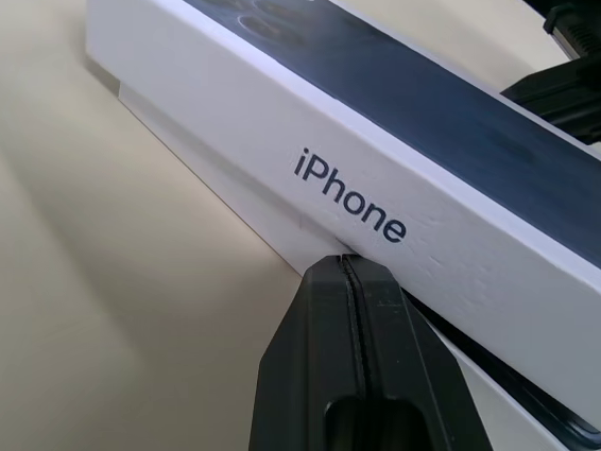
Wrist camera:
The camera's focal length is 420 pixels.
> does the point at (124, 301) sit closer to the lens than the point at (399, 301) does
no
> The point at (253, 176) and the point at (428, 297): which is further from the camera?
the point at (253, 176)
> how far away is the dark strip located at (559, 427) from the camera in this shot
84 mm
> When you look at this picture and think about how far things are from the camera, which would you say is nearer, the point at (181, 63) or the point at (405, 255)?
the point at (405, 255)
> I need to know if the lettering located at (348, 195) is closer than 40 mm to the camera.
no
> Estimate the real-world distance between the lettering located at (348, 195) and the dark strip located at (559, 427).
66 mm
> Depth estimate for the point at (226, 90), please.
99 mm
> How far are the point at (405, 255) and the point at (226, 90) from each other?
56 mm
